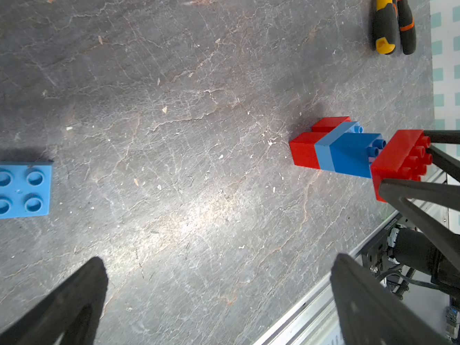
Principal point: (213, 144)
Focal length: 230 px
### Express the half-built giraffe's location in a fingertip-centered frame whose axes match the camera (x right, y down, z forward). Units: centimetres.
[13.8, -3.7, 15.0]

